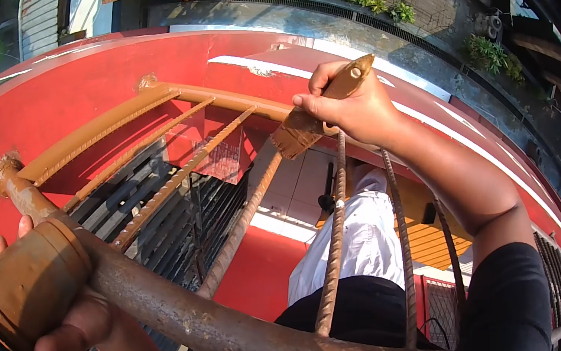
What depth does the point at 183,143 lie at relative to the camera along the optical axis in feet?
2.307

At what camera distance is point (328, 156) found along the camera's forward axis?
2.015 m

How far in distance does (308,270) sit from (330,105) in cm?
48.3

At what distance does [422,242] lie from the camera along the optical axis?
4.064 ft

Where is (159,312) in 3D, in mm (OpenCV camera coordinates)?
(-83, 97, 123)

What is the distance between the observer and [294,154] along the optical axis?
1.067ft

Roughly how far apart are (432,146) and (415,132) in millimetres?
25

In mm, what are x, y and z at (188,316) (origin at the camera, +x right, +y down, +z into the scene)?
(-61, 97, 127)

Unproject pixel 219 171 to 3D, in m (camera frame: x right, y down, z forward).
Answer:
(-0.197, -0.015, 0.727)

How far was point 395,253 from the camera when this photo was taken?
18.49 inches

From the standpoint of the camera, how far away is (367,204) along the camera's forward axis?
637 mm

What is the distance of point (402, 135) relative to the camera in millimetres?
215

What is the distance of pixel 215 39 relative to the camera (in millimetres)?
782

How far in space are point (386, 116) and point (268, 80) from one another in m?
0.386

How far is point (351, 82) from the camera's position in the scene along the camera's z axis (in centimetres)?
19.9
